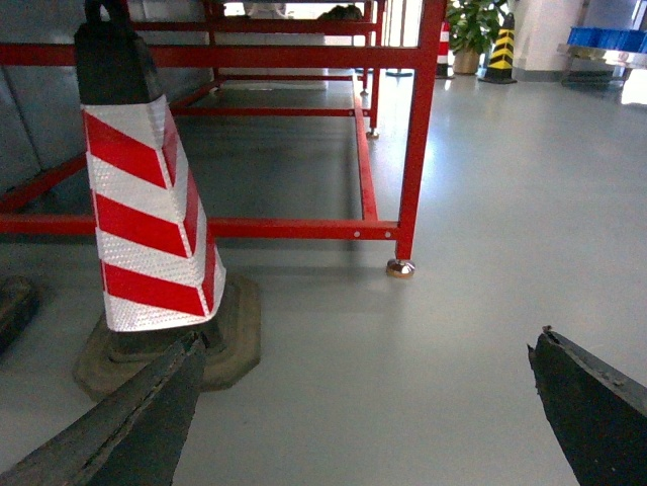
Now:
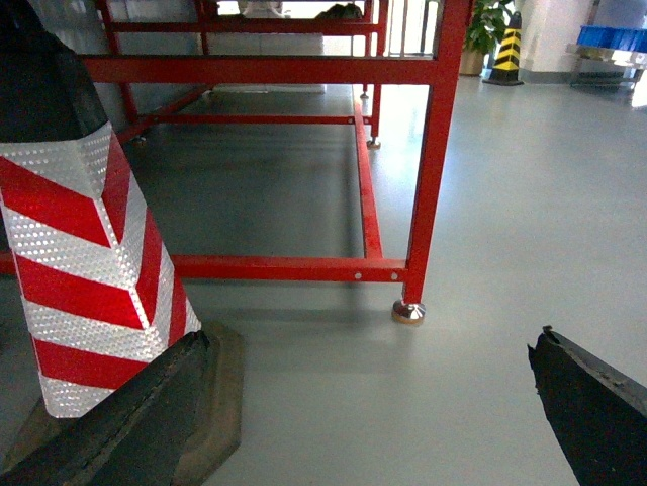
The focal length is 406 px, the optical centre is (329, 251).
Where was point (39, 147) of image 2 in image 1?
[119, 109]
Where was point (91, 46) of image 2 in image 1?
hidden
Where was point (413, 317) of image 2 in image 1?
[405, 272]
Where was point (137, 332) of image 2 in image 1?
[183, 260]
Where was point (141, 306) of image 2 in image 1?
[186, 238]
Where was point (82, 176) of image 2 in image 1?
[148, 132]
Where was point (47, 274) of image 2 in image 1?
[117, 209]
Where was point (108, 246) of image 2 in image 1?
[165, 188]
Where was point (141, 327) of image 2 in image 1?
[185, 256]
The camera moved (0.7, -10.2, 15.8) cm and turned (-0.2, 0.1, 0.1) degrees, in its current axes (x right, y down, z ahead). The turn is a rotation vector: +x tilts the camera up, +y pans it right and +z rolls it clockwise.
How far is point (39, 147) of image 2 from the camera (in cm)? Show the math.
Same point in image 1: (119, 109)
Lens distortion: small
Without the rotation = (119, 109) rotated by (0.2, -0.1, -0.1) degrees = (118, 108)
Parallax in x = 118 - 39 = 79 px
Pixels from centre = 118 - 329 = -211 px
Depth = (focal length * move right - pixels from centre * move ahead) / parallax = (406 * 0.7 - (-211) * 15.8) / 79 = (284.2 - (-3333.8)) / 79 = 3618 / 79 = 45.8 cm
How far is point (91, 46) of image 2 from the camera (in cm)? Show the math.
Same point in image 1: hidden, so can't triangulate
Depth ~ 180.3 cm
